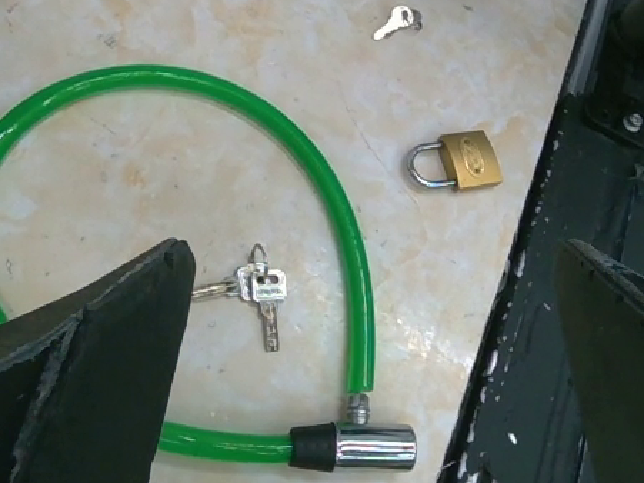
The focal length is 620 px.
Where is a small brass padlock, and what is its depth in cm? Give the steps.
Location: (466, 147)
Edges: (449, 135), (456, 189)
Apparent size = √((456 − 449)² + (189 − 135)²) = 54 px
True size ≈ 3.4 cm
Distance from the camera = focal length × true size ÷ apparent size = 620 × 3.4 ÷ 54 = 39.0 cm
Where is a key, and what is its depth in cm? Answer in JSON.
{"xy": [406, 17], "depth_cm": 42.6}
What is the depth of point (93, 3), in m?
0.36
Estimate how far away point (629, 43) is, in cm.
45.3
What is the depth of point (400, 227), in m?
0.36
